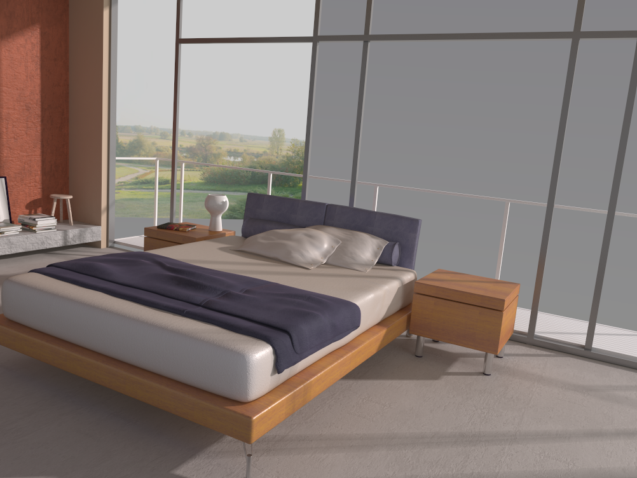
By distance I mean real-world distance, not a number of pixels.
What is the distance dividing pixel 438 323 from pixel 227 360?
1890 mm

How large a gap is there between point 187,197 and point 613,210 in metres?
21.1

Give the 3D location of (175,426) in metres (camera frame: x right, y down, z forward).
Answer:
(-0.73, 0.96, 2.90)

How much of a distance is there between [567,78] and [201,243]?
312 centimetres

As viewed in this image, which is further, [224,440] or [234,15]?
[234,15]

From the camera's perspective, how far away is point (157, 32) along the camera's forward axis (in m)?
22.1

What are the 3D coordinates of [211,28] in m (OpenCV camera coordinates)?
(-4.33, -8.50, 22.81)

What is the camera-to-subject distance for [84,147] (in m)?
6.69

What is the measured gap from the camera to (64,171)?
22.4 feet

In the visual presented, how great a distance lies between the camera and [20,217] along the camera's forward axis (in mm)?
6148

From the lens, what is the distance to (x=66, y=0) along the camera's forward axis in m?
6.50

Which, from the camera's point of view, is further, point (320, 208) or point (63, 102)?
point (63, 102)

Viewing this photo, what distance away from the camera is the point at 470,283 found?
4.07 meters

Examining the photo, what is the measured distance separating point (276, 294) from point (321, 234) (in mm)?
1237

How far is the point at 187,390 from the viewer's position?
263 cm

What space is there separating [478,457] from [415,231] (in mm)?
1993

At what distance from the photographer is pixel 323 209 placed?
4845mm

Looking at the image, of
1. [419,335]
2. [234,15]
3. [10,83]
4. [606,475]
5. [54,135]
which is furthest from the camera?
[234,15]

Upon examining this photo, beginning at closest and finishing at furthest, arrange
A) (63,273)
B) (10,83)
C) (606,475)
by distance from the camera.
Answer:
(606,475) → (63,273) → (10,83)

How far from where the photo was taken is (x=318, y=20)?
5121mm

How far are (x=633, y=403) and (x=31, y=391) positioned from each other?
3646 millimetres

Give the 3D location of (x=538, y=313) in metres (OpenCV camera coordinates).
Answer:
(2.04, 0.69, 5.21)

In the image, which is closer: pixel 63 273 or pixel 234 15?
pixel 63 273
